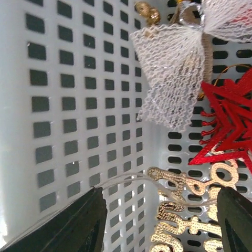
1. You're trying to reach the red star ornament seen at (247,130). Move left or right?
right
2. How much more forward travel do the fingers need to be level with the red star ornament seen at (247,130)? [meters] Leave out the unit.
0.048
